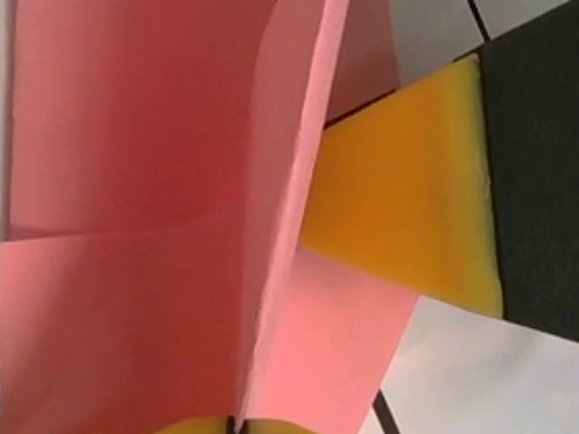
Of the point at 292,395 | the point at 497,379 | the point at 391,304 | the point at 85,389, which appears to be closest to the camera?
the point at 85,389

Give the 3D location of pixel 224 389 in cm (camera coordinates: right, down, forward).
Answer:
(-0.9, 2.3, 11.3)

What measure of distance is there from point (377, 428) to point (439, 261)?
4.4 cm

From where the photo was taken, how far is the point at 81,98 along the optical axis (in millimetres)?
110

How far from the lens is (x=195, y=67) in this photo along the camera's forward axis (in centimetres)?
12.6

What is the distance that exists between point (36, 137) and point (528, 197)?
0.211 ft

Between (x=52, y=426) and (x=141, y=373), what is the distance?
1.4cm

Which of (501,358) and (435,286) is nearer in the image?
(435,286)

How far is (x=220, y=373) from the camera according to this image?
113 millimetres

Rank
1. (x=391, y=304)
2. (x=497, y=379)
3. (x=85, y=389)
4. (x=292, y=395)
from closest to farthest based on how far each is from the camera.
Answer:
(x=85, y=389), (x=292, y=395), (x=391, y=304), (x=497, y=379)

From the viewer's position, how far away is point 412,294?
0.155m

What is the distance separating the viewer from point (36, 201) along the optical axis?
0.335 feet

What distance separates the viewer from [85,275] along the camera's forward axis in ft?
0.343

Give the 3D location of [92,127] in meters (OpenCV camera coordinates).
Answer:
(-0.027, -0.012, 0.111)

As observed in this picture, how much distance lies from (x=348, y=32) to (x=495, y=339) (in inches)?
2.85

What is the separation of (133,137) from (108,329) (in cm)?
2.8

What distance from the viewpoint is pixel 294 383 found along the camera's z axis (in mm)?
129

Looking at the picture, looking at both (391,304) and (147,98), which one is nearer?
(147,98)

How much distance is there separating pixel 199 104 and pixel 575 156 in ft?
0.178

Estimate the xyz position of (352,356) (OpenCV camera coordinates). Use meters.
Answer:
(0.010, 0.023, 0.140)

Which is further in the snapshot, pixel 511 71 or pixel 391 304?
pixel 391 304

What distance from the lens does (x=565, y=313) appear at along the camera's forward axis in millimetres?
109

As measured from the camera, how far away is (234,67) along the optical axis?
0.131 m
